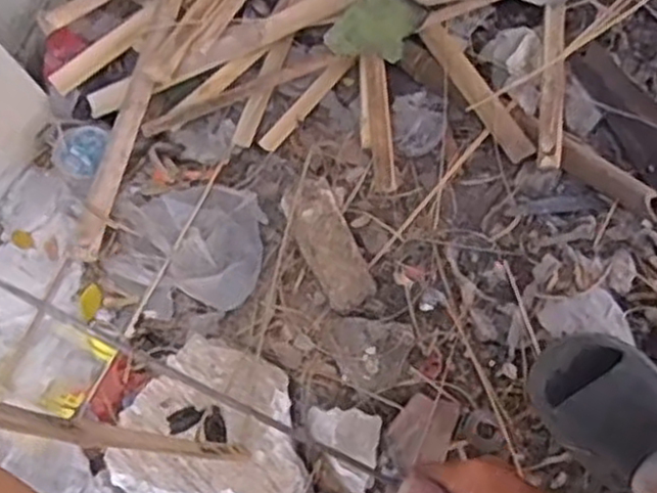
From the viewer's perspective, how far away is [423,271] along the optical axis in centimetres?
90.4

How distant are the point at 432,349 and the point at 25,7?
27.66 inches

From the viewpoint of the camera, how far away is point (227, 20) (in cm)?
106.3

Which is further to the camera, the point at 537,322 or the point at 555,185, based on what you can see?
the point at 555,185

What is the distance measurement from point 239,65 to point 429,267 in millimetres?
388

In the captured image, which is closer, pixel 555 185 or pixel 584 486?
pixel 584 486

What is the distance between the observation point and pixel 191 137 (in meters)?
1.066

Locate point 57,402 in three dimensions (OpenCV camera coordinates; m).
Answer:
(-0.313, 0.182, 0.947)

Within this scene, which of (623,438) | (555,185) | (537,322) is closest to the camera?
(623,438)

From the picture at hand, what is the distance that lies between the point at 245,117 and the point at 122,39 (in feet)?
0.702

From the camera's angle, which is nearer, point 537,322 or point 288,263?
point 537,322

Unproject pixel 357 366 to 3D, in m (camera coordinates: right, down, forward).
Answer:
(0.032, 0.132, 0.866)

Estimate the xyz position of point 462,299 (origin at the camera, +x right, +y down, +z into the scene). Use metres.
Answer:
(0.146, 0.057, 0.854)

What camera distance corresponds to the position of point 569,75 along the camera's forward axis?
94.7 centimetres

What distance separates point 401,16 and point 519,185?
26.6 cm

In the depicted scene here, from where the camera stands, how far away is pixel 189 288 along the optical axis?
0.939 metres

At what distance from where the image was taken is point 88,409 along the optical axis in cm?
94.1

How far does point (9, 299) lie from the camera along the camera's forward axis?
980 millimetres

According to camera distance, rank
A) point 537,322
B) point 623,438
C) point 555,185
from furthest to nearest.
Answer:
point 555,185 → point 537,322 → point 623,438

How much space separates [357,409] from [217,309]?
226 mm

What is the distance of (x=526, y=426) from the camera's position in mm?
790

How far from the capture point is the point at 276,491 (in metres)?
0.810
